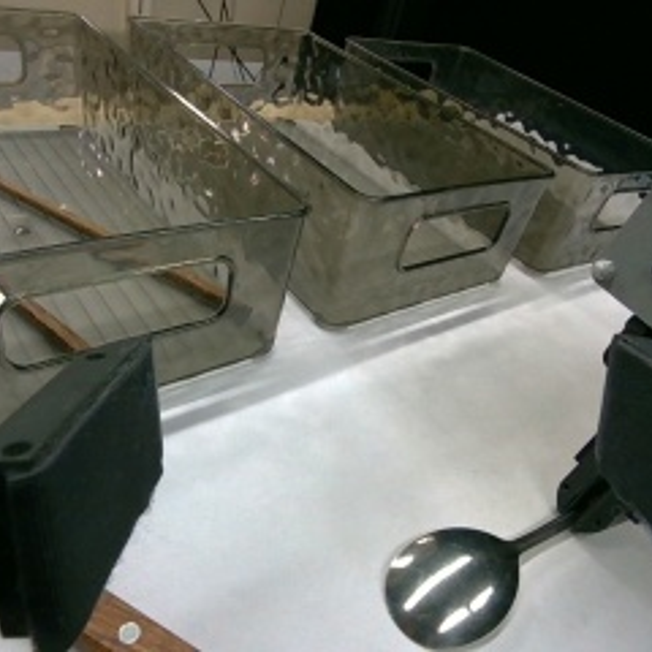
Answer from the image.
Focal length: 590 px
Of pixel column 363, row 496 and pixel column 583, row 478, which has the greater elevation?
Pixel column 583, row 478

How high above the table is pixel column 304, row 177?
Roughly 6.8 centimetres

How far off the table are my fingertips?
Roughly 11.1 centimetres

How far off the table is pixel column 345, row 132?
Roughly 2.1 centimetres

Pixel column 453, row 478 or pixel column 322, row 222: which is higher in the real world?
Pixel column 322, row 222

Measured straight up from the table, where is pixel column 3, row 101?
Roughly 2.1 centimetres

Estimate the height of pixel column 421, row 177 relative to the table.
Roughly 2.9 centimetres

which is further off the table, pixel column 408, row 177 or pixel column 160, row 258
Pixel column 160, row 258

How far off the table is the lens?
Roughly 18.2 centimetres

